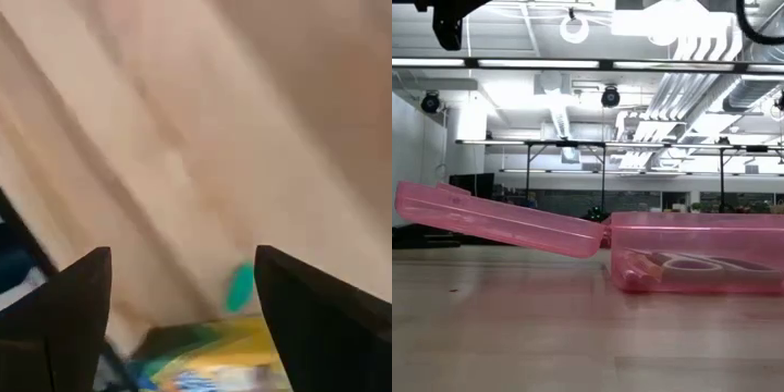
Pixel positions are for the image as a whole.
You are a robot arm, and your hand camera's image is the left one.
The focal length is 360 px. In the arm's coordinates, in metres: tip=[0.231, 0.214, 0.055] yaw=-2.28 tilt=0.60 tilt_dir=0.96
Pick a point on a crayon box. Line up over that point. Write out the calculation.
Crayon box: at (224, 353)
Going straight down, the gripper lands at: (253, 196)
Gap right in the image ~ -0.001 m
Gap up in the image ~ -0.080 m
Image right, in the arm's axes = (cos(yaw), sin(yaw)) = (cos(-2.28), sin(-2.28)) = (-0.651, -0.759)
Image up, in the arm's axes = (-sin(yaw), cos(yaw)) = (0.759, -0.651)
Move = gap right * image right + gap up * image up = -0.001 * (-0.651, -0.759) + (-0.080) * (0.759, -0.651) = (-0.060, 0.053) m
New position = tip + move = (0.231, 0.214) + (-0.060, 0.053) = (0.171, 0.267) m
Length of the move = sqrt((-0.060)**2 + 0.053**2) = 0.080 m
Lined up before the move (within 0.02 m)? 0.080 >= 0.02, so no
